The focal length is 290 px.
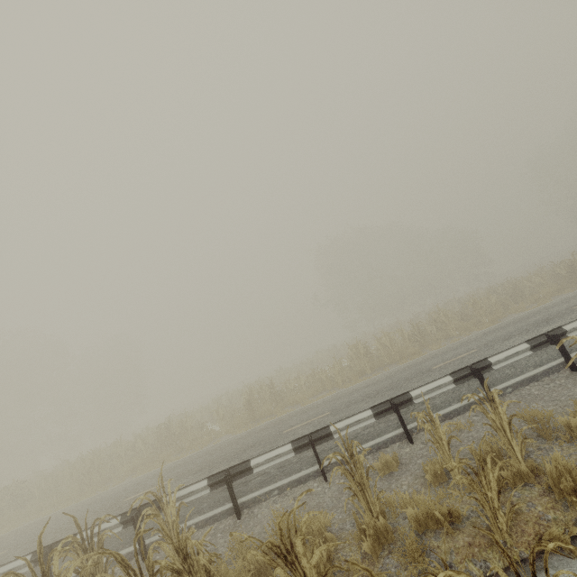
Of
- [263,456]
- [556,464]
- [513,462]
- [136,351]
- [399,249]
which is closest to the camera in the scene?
[556,464]

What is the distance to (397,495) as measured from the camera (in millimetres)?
4727

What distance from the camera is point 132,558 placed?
615 centimetres

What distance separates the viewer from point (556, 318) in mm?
10336

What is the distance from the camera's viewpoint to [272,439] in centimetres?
985

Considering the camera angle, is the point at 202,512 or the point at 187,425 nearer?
the point at 202,512

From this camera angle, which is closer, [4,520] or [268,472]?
[268,472]

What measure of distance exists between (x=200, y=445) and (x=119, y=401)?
3399 centimetres

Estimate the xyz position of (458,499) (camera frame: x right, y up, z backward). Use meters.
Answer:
(2.39, -2.97, -4.05)

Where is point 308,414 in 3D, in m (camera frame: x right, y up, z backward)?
(0.80, -4.94, -11.34)

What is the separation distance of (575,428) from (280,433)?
807 cm

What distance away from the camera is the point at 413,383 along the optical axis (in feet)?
31.6

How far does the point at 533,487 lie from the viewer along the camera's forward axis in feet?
12.5

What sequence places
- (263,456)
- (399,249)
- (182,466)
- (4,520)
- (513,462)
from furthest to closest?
1. (399,249)
2. (4,520)
3. (182,466)
4. (263,456)
5. (513,462)

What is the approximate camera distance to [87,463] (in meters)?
15.5

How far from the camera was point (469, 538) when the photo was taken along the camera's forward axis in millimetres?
3508

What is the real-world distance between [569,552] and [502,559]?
66 centimetres

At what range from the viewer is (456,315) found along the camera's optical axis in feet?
59.2

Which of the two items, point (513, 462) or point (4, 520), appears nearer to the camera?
point (513, 462)

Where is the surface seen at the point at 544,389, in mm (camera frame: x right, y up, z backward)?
(5518, -2182, -6207)
